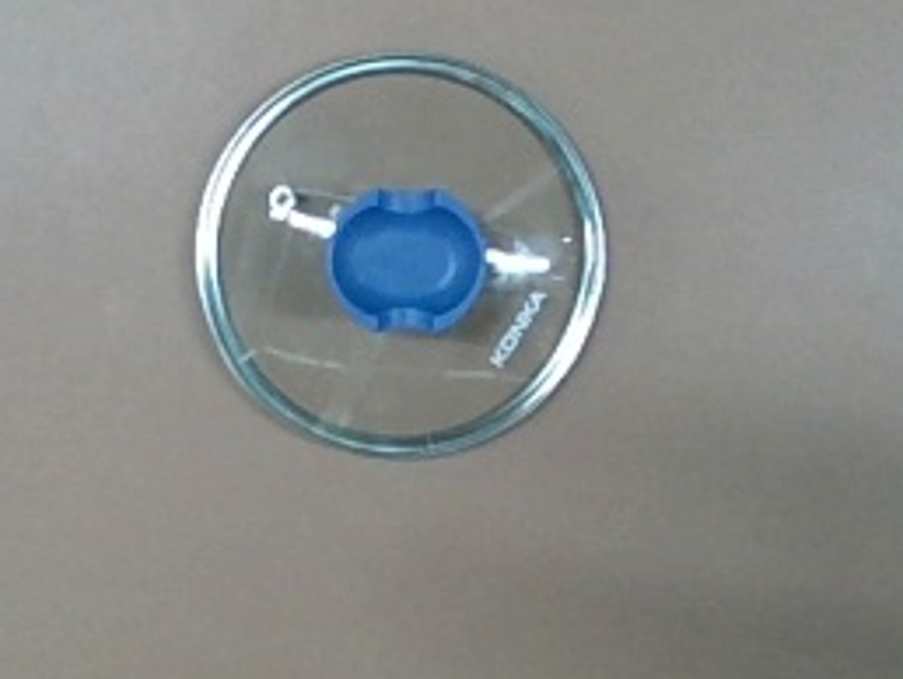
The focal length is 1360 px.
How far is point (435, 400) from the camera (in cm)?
58.5
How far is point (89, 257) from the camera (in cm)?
58.7
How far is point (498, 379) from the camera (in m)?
0.585
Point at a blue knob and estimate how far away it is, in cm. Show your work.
Pixel: (407, 260)
Edges: (327, 260), (484, 260)
Size in the image = 484 - 327 = 157 px
Physical size ~ 6.1 cm
Depth = focal length * physical size / size in the image = 1360 * 6.1 / 157 = 52.8 cm
